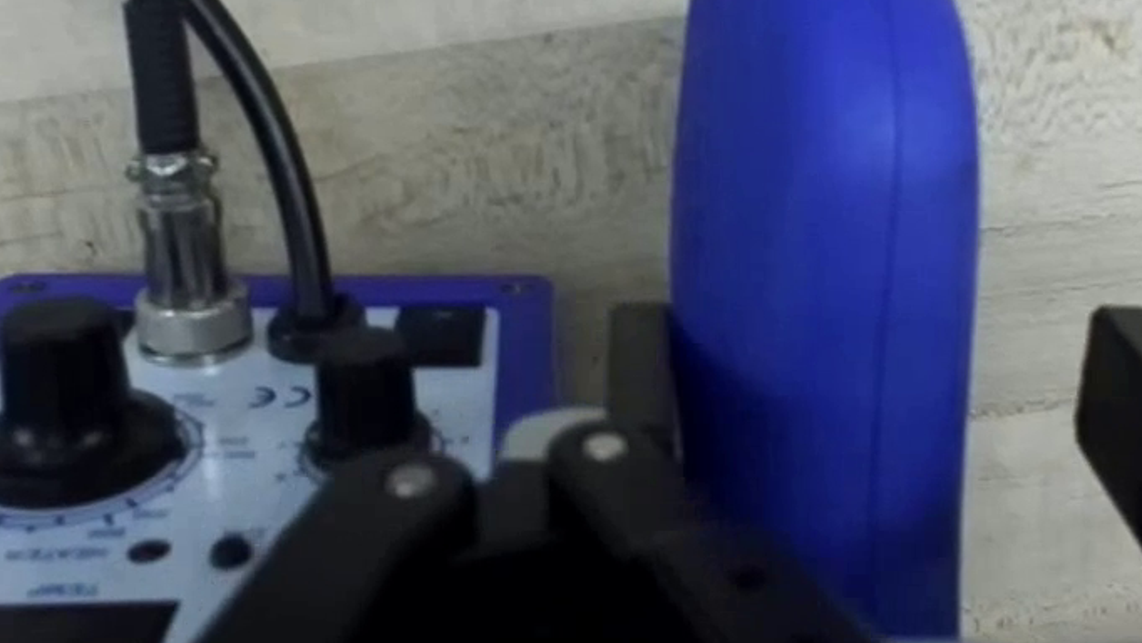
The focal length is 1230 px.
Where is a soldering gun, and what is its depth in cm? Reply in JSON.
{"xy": [826, 131], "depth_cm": 14.0}
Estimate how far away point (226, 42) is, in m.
0.199
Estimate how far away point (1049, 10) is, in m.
0.229
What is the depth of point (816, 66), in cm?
14.1
